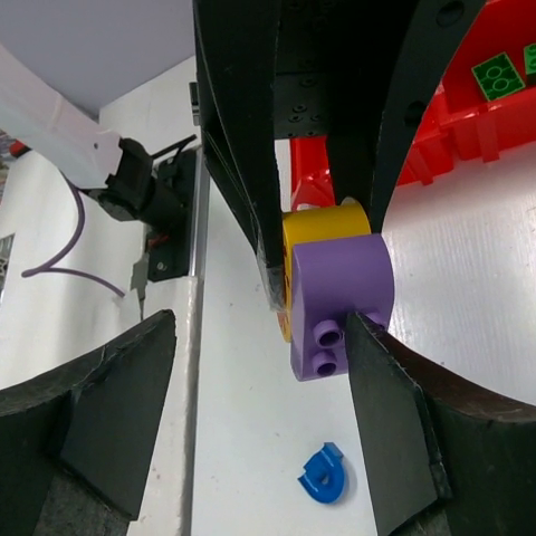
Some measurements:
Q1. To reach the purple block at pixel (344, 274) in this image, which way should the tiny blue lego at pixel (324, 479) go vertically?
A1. up

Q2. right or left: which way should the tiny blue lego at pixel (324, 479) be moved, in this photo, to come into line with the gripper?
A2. left

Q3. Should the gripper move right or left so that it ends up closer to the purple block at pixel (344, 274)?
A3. right

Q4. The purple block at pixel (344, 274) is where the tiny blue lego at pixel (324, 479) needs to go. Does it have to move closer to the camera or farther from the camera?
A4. closer

